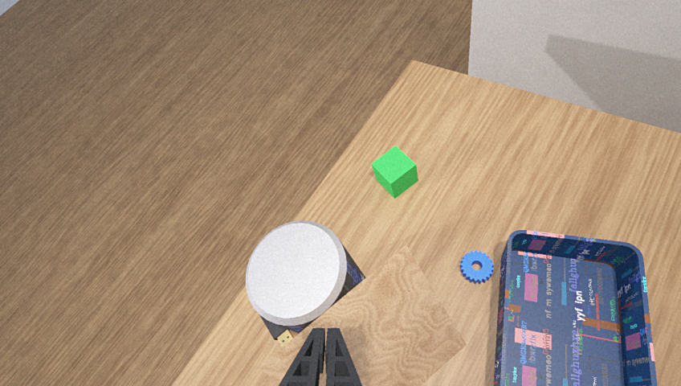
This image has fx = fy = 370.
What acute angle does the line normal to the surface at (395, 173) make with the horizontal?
~89 degrees.
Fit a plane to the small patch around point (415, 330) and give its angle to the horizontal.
~64 degrees.
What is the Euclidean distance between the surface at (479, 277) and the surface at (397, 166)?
~0.126 m.
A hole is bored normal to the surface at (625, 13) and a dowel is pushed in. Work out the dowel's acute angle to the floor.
~0 degrees.
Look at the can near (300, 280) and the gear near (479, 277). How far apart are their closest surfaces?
~0.081 m.
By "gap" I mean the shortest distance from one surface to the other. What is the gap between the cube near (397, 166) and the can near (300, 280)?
~0.083 m.
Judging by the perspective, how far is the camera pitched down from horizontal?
~58 degrees.
